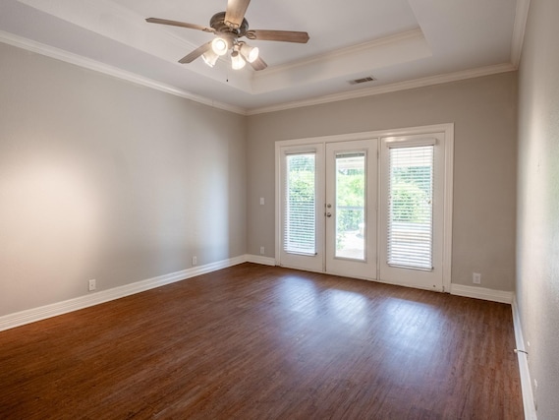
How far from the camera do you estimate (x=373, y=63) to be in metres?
4.11

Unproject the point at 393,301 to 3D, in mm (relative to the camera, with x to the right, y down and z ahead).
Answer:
(1410, 1131, 4117)

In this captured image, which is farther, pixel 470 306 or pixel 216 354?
pixel 470 306

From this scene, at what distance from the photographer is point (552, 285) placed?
1.44 m

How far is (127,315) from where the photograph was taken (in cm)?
364

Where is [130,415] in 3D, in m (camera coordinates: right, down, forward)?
(-0.91, 1.26, 2.01)

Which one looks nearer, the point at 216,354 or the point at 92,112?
the point at 216,354

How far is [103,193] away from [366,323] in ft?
11.2

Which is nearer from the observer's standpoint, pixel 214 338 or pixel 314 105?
pixel 214 338

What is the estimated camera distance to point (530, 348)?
2262mm

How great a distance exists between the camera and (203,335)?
3137 mm

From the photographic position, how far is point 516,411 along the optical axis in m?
2.08

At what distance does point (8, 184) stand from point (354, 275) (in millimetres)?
4497

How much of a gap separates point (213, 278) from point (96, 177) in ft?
7.24

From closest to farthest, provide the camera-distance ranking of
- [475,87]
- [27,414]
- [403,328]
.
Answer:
[27,414], [403,328], [475,87]

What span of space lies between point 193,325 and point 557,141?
3216 millimetres

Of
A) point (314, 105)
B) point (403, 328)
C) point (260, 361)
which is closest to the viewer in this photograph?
point (260, 361)

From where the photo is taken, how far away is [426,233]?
4524mm

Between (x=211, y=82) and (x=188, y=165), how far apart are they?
4.29 feet

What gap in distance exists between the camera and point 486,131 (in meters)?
4.13

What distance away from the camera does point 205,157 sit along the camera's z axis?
214 inches

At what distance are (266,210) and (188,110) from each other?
86.0 inches

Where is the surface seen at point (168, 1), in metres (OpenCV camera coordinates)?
(-1.07, -2.00, 3.17)
